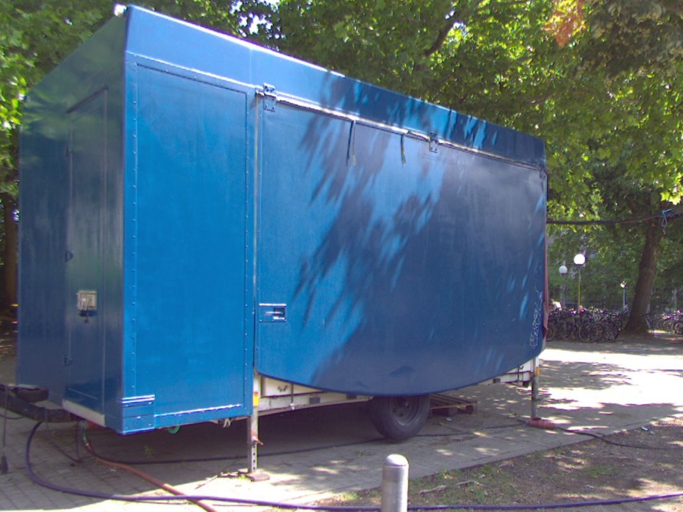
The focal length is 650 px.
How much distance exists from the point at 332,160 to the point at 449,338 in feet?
6.50

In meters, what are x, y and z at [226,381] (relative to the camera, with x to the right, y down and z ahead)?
(-0.79, 0.83, 4.44)

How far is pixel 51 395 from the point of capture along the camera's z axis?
506cm

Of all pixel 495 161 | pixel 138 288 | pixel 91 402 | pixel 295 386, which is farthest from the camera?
pixel 495 161

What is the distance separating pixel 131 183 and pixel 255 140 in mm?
997

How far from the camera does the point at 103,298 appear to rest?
4.35 meters

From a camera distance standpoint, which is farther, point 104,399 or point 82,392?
point 82,392

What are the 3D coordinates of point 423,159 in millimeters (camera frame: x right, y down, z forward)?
(722, -818, 5751)

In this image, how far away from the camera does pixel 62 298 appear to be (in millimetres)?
4972

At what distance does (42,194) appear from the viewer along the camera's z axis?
17.6 feet

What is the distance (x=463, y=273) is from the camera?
6.07 meters

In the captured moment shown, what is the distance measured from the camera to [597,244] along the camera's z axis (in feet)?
154

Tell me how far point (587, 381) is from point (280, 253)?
7.55m

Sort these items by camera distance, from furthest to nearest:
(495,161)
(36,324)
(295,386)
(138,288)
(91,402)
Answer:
(495,161), (36,324), (295,386), (91,402), (138,288)

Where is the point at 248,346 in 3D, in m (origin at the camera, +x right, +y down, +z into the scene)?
(-0.66, 0.61, 4.56)

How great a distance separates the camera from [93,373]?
4.42m

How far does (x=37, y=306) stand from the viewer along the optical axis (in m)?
5.47

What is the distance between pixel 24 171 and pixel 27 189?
0.85 ft

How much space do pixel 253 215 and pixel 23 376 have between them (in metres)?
2.83

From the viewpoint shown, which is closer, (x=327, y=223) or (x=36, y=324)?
(x=327, y=223)

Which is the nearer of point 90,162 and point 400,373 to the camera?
point 90,162

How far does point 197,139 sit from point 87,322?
143cm

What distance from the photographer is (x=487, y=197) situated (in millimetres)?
6340
